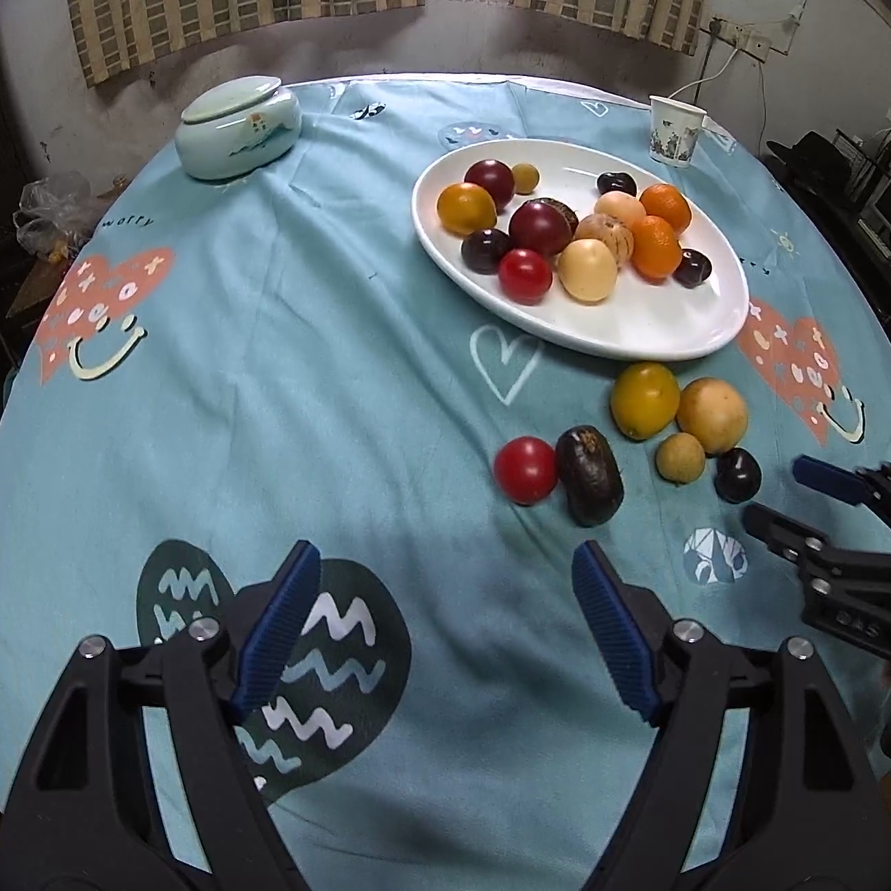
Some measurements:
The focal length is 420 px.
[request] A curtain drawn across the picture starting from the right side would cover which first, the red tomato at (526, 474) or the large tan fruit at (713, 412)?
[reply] the large tan fruit
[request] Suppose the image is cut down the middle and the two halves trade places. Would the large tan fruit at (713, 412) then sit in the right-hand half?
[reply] no
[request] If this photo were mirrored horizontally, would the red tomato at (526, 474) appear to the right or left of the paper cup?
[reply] right
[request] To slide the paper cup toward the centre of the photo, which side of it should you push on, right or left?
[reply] right
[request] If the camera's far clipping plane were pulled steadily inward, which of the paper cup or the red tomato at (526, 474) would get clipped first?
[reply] the paper cup
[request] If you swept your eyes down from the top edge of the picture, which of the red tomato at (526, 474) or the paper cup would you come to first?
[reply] the paper cup
